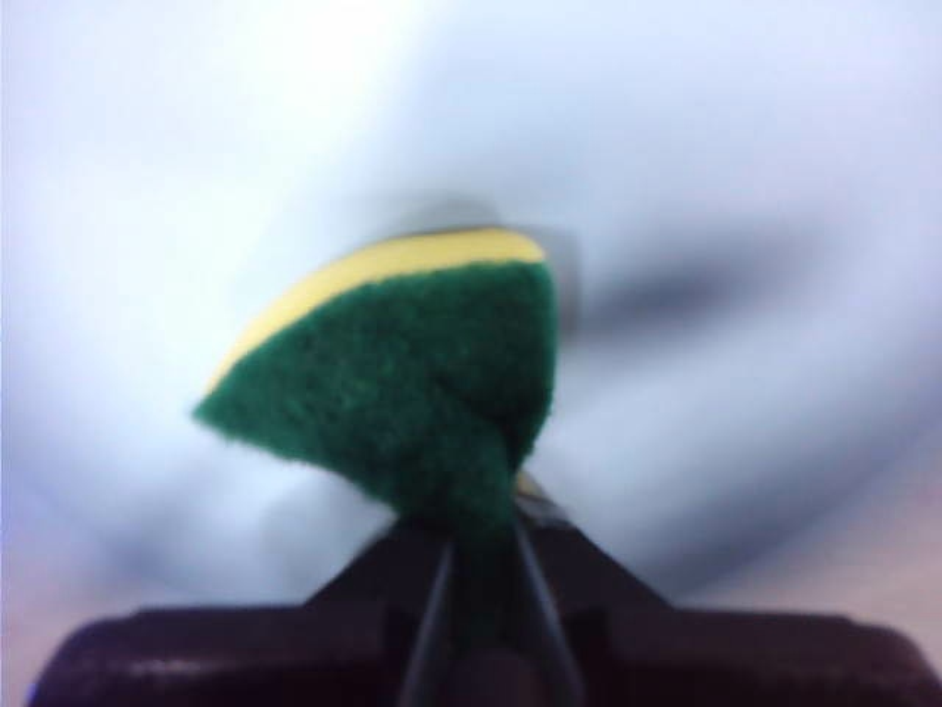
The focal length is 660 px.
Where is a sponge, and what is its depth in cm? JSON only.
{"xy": [398, 371], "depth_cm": 12.1}
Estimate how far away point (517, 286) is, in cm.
12.6
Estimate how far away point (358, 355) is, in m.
0.122
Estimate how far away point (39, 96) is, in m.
0.113
